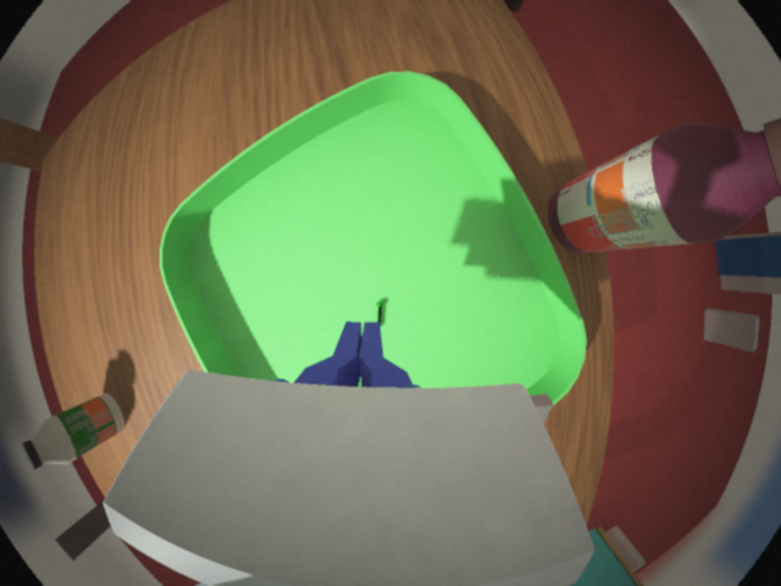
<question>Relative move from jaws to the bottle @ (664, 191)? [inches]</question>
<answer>5.1 in right, 3.1 in up and 0.6 in back</answer>
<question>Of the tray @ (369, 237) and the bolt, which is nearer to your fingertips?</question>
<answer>the bolt</answer>
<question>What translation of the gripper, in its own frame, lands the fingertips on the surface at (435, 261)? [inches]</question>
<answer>1.7 in right, 0.3 in up and 3.0 in forward</answer>
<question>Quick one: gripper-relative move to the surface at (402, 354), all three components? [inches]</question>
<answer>0.8 in right, 2.0 in down and 2.1 in forward</answer>
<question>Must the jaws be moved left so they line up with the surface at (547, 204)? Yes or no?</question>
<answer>no</answer>
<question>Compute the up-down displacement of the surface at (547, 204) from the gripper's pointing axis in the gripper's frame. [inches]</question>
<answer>2.0 in up</answer>
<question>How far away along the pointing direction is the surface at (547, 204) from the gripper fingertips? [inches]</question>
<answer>3.7 in</answer>
